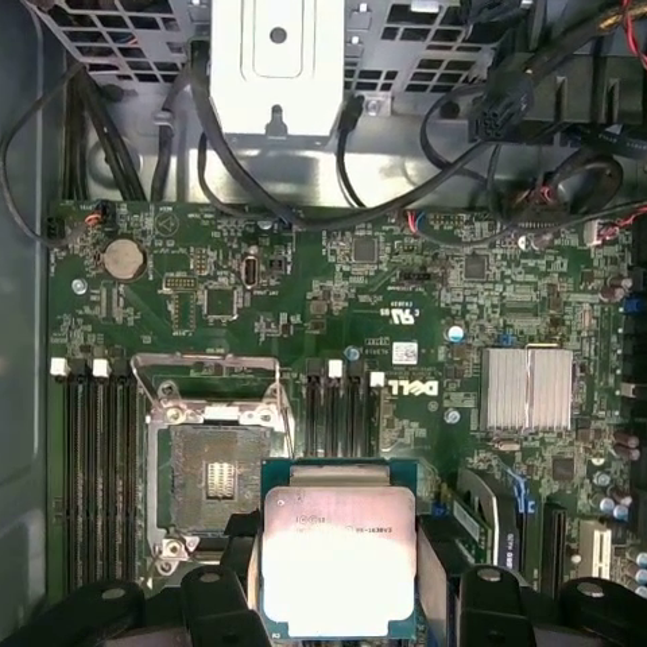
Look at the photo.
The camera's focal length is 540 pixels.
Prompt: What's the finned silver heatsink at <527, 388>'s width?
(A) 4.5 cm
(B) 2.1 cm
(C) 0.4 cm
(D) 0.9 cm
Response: (A)

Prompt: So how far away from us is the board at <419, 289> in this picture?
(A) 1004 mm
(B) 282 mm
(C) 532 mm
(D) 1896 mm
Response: (B)

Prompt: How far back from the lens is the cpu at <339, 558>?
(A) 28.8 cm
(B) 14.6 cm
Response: (B)

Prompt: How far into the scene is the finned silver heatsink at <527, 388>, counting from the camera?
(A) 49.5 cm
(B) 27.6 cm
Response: (B)

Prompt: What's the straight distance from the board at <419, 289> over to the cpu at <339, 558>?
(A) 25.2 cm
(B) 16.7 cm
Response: (B)

